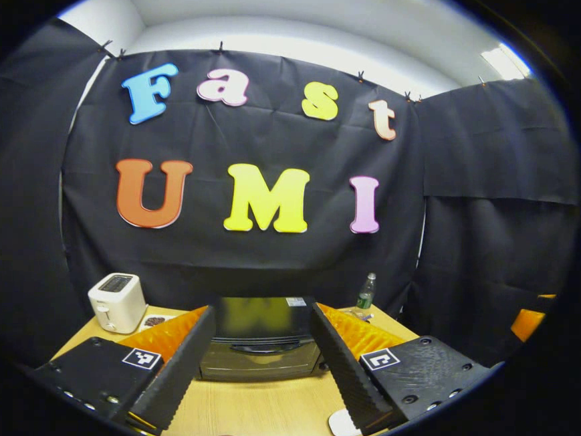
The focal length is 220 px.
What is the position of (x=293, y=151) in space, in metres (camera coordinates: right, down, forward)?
(0.015, -0.305, 0.827)

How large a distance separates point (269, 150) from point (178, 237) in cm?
51.1

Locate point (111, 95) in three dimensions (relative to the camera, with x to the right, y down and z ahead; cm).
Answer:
(-74.9, -61.1, 52.0)

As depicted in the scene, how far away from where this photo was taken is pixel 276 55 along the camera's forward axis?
2.549ft

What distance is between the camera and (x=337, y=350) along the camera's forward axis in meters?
0.088

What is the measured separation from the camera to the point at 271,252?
2.659 ft

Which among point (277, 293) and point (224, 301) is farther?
point (277, 293)

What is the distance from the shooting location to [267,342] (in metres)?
0.318

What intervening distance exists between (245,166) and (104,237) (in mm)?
630

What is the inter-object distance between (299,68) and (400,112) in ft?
1.917

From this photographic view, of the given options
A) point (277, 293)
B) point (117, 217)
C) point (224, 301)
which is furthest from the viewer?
point (277, 293)

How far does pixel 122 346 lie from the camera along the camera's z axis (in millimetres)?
57

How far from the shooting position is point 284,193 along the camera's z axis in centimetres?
82.5

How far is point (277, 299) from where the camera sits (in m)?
0.505

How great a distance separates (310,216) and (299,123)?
0.453m

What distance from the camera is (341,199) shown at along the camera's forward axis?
89.2cm

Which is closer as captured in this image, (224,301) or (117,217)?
(224,301)
